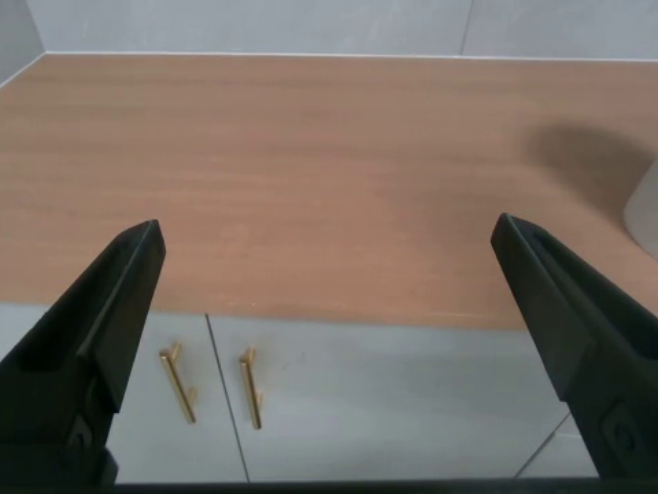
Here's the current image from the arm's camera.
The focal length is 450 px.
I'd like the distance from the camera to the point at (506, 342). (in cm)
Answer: 44.2 cm
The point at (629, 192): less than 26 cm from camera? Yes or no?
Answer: no
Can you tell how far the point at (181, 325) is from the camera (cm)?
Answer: 43.2 cm
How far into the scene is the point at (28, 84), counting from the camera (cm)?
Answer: 72.3 cm
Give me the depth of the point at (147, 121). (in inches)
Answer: 25.3 in
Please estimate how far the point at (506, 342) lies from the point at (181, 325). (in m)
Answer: 0.319 m
